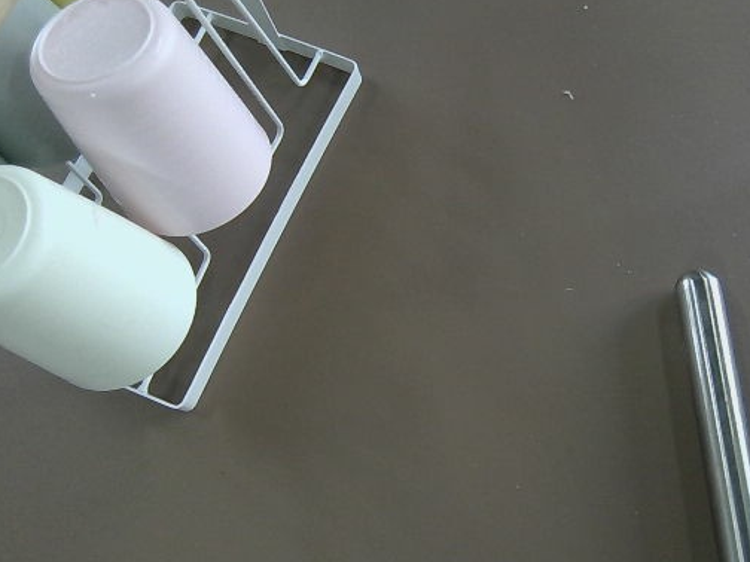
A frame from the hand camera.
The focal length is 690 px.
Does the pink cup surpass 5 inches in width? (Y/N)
N
